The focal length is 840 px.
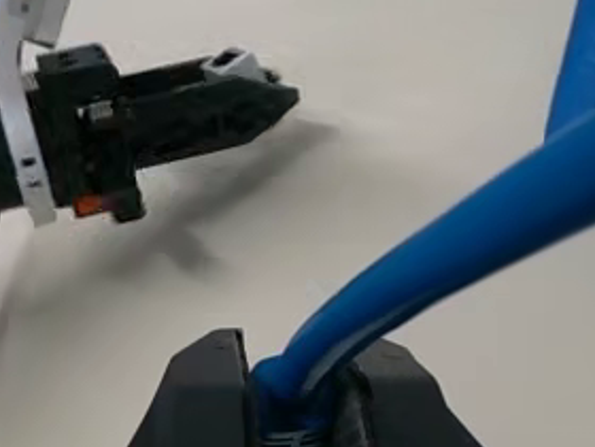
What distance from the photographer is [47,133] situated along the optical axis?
0.306 m

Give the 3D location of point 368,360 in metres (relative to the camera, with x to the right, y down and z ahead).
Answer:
(0.007, 0.014, 0.084)

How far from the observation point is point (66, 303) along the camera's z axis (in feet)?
1.136

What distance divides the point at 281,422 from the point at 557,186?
4.1cm

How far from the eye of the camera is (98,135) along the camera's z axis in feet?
1.036

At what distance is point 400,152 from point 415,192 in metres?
0.027

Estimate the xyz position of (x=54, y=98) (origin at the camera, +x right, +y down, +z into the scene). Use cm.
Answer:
(-9.1, -4.6, 30.9)

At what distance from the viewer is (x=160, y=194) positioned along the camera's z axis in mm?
379

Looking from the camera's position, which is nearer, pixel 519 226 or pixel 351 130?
pixel 519 226

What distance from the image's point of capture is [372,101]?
14.20 inches

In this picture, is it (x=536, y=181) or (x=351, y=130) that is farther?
(x=351, y=130)

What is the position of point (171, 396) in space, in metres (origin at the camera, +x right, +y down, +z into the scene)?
(-0.012, 0.016, 0.075)

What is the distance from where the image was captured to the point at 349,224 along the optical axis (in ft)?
1.013

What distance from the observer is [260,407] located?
85 millimetres

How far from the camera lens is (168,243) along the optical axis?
0.347 meters

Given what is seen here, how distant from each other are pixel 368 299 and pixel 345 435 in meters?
0.017

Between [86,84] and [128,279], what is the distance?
0.265ft

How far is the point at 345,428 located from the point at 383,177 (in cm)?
24.5

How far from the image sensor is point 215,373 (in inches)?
3.15

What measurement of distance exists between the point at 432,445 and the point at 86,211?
0.901 feet
